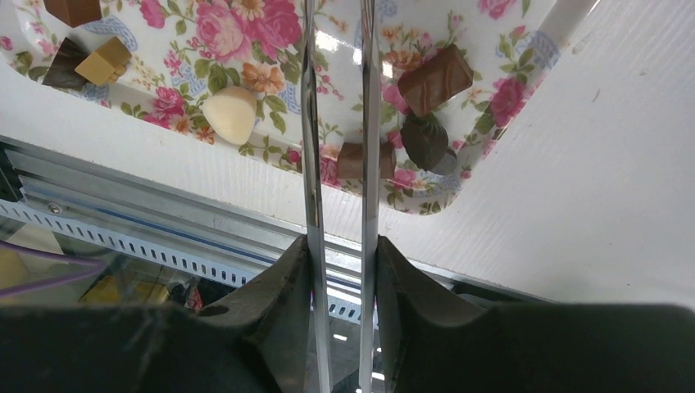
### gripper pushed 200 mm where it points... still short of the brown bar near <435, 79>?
no

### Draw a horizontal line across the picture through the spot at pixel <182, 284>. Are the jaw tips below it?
no

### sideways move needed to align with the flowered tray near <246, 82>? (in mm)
left 60 mm

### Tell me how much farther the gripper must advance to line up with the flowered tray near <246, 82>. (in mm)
107 mm

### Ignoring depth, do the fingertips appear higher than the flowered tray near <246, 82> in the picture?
no

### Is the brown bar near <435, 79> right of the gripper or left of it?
right

